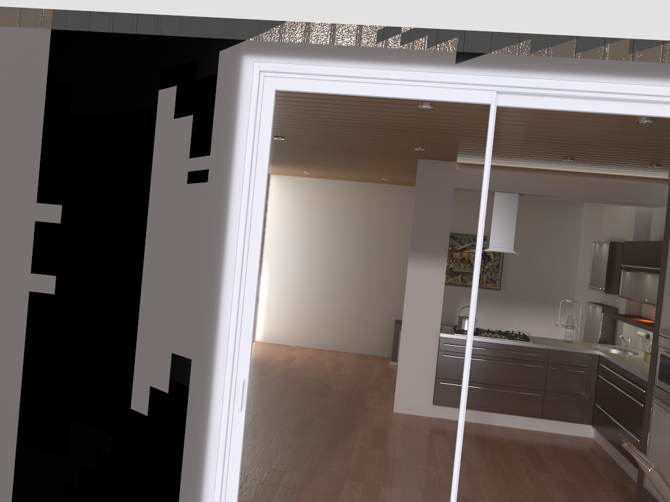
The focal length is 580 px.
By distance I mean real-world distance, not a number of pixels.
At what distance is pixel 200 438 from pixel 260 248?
977 mm

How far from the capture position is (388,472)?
455 centimetres

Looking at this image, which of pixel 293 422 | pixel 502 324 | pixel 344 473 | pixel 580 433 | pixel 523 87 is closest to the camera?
pixel 523 87

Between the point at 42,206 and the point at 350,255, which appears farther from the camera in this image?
the point at 350,255

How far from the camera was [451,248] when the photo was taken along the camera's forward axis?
8953 millimetres

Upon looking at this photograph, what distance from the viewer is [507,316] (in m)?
8.88

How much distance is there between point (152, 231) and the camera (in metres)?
2.86

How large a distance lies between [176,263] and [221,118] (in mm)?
741

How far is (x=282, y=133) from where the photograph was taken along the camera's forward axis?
17.6 feet

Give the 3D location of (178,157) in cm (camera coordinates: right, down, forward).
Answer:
(-76, -46, 284)

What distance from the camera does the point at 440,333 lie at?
6061mm

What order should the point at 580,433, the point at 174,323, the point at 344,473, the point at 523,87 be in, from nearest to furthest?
1. the point at 523,87
2. the point at 174,323
3. the point at 344,473
4. the point at 580,433

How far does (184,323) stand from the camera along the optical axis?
9.35 ft

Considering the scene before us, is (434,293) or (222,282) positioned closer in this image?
(222,282)

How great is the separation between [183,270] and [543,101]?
189cm

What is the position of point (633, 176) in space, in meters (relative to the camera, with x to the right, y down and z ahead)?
(3.03, -0.76, 5.88)

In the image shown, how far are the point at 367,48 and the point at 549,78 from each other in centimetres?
84

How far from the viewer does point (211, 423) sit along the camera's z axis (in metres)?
2.84

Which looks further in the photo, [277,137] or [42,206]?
[277,137]

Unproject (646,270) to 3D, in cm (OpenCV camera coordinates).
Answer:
(295, 19, 551)

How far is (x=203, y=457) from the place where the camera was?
9.33 feet

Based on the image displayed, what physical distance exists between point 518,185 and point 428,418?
2601 mm

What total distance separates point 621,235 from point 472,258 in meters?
2.54
